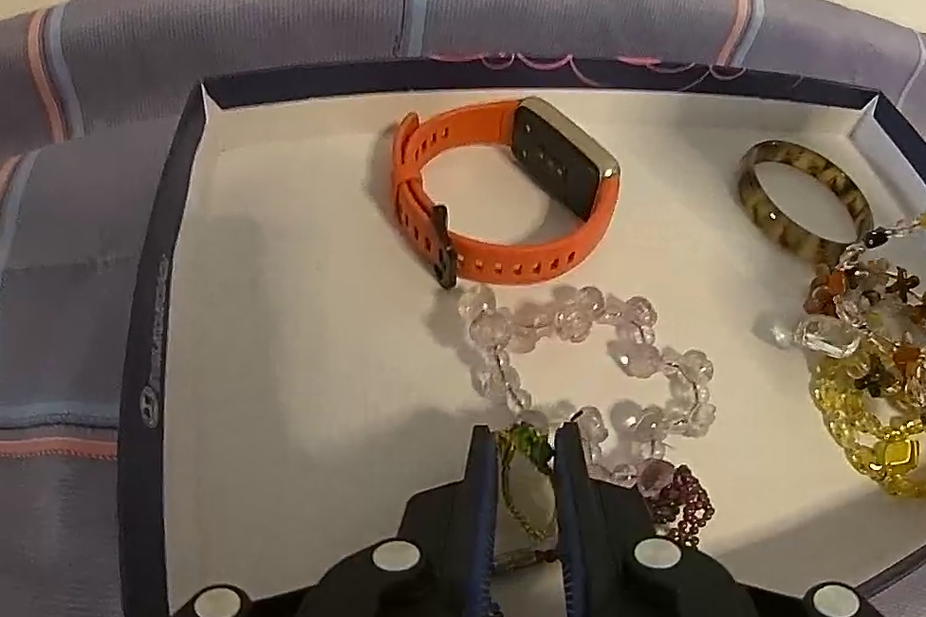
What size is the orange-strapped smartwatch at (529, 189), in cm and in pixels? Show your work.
Actual size ≈ 6.6 cm
Opposite edges: (391, 205), (619, 180)
Size in pixels = √((619 - 391)² + (205 - 180)²) = 229 px
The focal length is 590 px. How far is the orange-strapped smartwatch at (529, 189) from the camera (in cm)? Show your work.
Depth = focal length × actual size / size in pixels = 590 × 6.6 / 229 = 17.0 cm
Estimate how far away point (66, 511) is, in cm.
10.4
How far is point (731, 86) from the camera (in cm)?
21.7
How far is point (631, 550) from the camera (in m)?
0.08
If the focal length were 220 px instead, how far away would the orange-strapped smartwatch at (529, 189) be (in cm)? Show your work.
Depth = focal length × actual size / size in pixels = 220 × 6.6 / 229 = 6.3 cm
